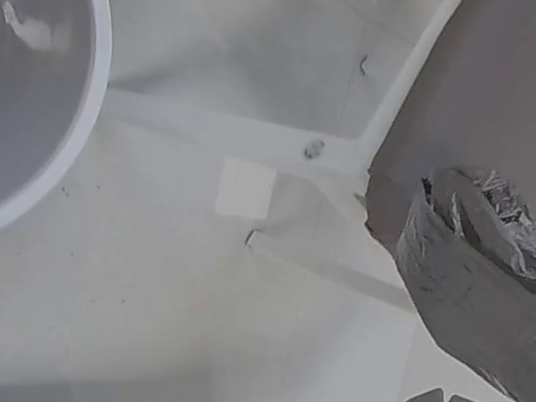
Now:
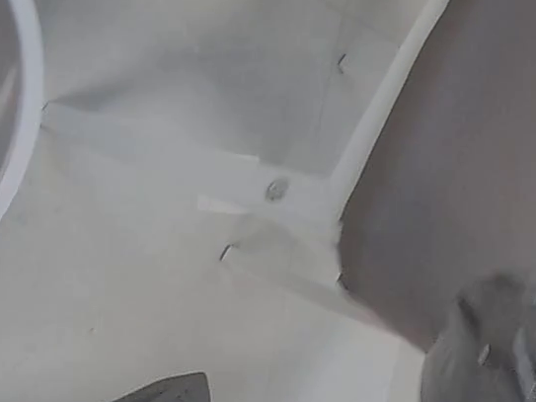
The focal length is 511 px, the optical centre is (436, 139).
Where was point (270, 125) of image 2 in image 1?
[296, 120]
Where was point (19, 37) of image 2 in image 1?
[91, 7]
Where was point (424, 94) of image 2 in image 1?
[442, 71]
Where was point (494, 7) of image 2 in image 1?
[503, 2]
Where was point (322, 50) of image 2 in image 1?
[346, 52]
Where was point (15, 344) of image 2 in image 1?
[50, 311]
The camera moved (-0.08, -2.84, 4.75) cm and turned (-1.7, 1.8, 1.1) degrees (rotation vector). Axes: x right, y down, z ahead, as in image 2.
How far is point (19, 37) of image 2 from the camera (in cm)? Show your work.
Match in image 1: (91, 7)
Lens distortion: too large to triangulate
Estimated depth: about 23.0 cm
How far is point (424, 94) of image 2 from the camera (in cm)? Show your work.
Match in image 1: (442, 71)
Lens distortion: small
With the camera's turn undone = (442, 71) rotated by (1.7, -1.8, -1.1) degrees = (424, 56)
Shift in y = 56 - 94 = -38 px
Pixels from centre = 56 - 139 = -83 px
Depth = (focal length * move down - pixels from centre * move ahead) / shift = (511 * (-2.84) - (-83) * 4.75) / (-38) = (-1451.24 - (-394.25)) / (-38) = -1056.99 / (-38) = 27.8 cm
